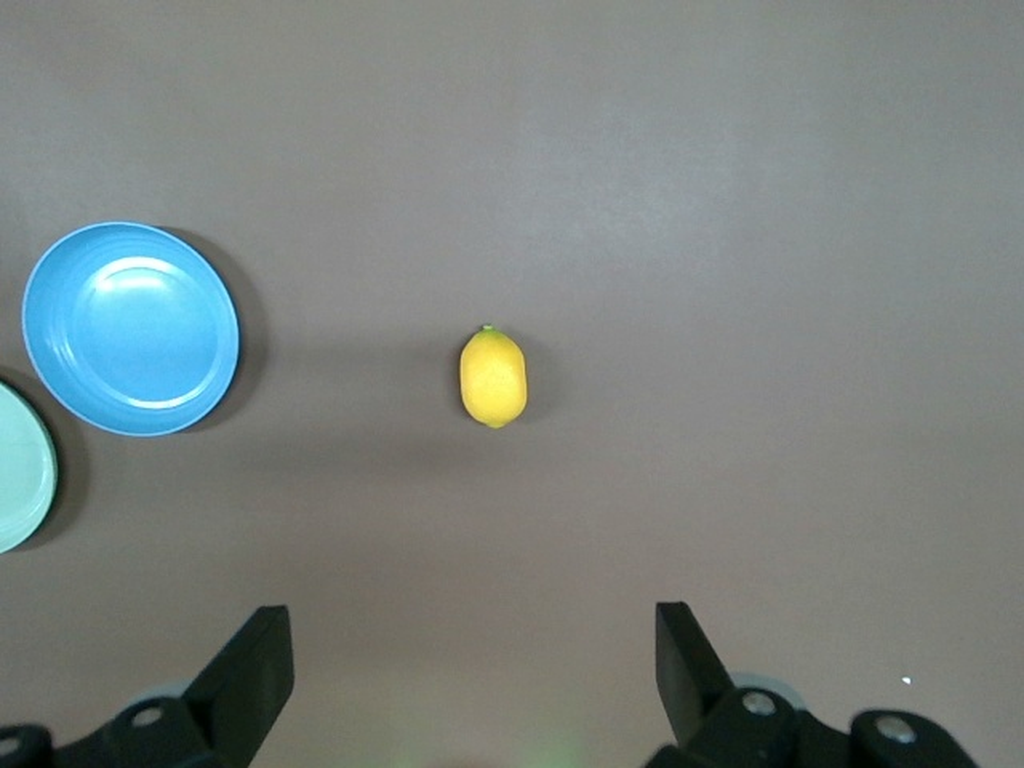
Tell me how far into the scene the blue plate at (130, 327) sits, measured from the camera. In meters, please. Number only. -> 0.587
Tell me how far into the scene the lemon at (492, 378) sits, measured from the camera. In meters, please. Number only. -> 0.539
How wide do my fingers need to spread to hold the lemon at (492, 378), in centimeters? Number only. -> 6.2
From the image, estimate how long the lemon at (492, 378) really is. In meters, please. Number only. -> 0.091
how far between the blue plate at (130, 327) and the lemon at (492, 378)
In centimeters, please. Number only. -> 35.5
